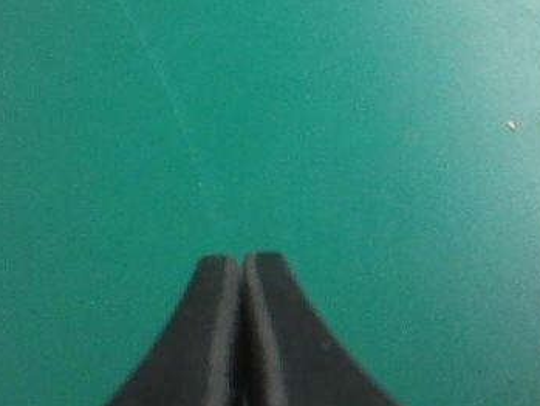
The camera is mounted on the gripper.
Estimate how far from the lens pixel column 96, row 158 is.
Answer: Looks like 49.6 centimeters.
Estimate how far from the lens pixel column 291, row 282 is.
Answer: Looks like 10.7 centimeters.
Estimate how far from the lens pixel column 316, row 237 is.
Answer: Looks like 41.5 centimeters.
